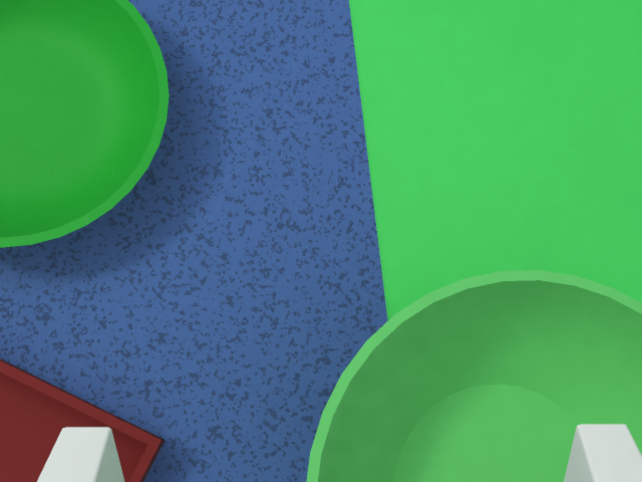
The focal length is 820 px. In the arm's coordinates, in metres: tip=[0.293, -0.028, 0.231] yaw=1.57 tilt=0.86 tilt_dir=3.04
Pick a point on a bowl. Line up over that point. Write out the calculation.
Bowl: pixel (26, 114)
Going straight down, the gripper lands at: (291, 448)
Gap right in the image ~ -0.088 m
Gap up in the image ~ 0.107 m
Image right, in the arm's axes = (cos(yaw), sin(yaw)) = (cos(1.57), sin(1.57)) = (0.001, 1.000)
Image up, in the arm's axes = (-sin(yaw), cos(yaw)) = (-1.000, 0.001)
Move = gap right * image right + gap up * image up = -0.088 * (0.001, 1.000) + 0.107 * (-1.000, 0.001) = (-0.107, -0.088) m
New position = tip + move = (0.293, -0.028) + (-0.107, -0.088) = (0.186, -0.116) m
Length of the move = sqrt((-0.107)**2 + (-0.088)**2) = 0.139 m
Lined up before the move (within 0.02 m)? 0.139 >= 0.02, so no
